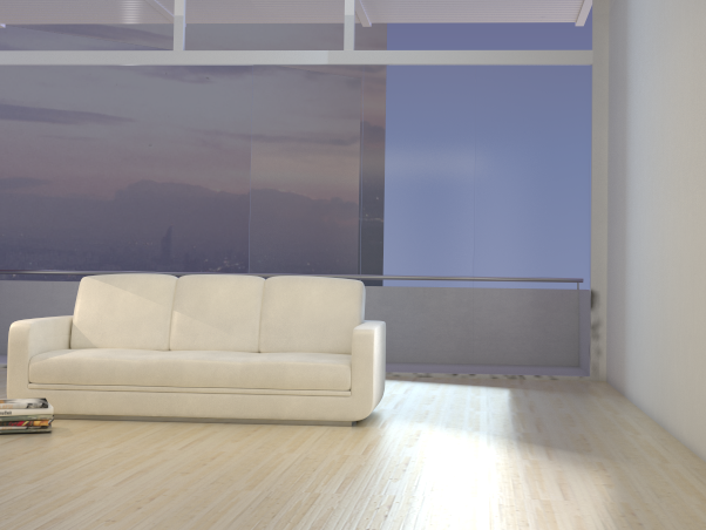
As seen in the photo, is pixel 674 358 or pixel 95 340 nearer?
pixel 674 358

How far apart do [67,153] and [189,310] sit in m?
7.83

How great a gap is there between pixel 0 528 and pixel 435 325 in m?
5.85

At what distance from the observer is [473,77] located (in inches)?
357

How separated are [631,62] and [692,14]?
7.29ft

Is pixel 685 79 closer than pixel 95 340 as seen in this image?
Yes

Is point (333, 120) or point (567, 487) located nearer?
point (567, 487)

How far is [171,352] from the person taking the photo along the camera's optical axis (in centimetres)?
636

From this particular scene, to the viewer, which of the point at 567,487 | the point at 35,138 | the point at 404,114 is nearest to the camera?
the point at 567,487

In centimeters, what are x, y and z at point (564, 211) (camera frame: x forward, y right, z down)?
(894, 184, -46)

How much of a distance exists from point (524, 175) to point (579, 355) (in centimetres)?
163

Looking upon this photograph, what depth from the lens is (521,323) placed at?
898 centimetres

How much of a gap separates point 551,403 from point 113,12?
6.19 m

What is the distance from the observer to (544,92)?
29.5 feet

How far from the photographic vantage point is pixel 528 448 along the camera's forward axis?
5.25m

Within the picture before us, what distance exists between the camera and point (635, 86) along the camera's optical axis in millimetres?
7271

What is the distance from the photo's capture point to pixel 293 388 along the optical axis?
600 centimetres

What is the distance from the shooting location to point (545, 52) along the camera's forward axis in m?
8.96

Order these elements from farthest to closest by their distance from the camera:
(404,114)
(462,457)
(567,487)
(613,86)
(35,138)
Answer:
(35,138) > (404,114) > (613,86) > (462,457) > (567,487)

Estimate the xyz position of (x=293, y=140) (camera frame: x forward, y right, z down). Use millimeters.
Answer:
(9247, -523, -1110)

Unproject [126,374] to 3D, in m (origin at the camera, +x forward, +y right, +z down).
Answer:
(6.12, -1.31, 0.63)

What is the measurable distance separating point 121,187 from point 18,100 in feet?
5.66

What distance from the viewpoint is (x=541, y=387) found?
8.27 meters
